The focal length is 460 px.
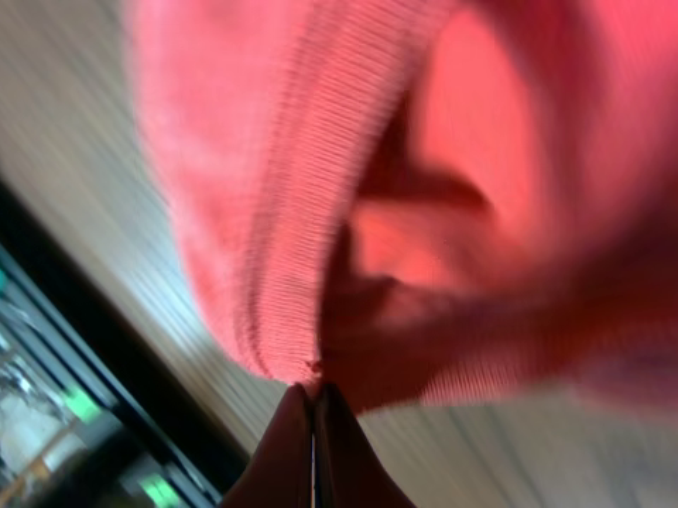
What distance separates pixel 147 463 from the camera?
0.23 metres

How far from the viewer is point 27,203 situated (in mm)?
208

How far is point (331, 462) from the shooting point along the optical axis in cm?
6.4

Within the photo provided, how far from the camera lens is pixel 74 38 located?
6.19 inches

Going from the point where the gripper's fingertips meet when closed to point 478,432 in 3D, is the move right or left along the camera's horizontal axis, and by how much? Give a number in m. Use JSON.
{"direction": "right", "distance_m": 0.055}

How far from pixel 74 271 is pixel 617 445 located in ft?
0.76

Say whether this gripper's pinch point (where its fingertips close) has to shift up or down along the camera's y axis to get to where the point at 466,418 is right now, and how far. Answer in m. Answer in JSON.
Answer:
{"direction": "down", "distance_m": 0.023}

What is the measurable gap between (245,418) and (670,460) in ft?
0.53

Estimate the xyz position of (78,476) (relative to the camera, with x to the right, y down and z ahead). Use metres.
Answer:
(-0.127, 0.108, 0.214)

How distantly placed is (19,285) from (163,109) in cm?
12.5

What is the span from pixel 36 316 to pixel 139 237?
0.08 m

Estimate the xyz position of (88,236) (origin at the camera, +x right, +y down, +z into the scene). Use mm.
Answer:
(-114, -8, 201)

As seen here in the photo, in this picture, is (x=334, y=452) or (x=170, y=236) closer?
(x=334, y=452)

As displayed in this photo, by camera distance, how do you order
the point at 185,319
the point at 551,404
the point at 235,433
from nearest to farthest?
the point at 551,404, the point at 185,319, the point at 235,433

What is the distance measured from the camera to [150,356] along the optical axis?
22.2cm

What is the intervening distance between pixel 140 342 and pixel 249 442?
7.3 centimetres

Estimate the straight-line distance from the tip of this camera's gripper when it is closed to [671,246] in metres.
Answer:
0.09

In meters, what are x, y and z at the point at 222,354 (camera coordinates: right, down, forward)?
(-0.052, 0.045, 0.200)

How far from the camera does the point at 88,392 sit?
22.4 centimetres

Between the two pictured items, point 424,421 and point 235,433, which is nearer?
point 424,421

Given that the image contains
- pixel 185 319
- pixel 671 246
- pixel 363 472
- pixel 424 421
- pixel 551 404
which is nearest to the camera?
pixel 363 472

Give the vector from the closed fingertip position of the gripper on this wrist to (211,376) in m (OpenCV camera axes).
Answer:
(-0.053, 0.022, 0.115)

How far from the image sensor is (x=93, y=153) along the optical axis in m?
0.18

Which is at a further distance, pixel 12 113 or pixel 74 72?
pixel 12 113

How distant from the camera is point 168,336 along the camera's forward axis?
209mm

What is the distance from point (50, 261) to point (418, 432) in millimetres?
186

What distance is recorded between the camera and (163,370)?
0.731ft
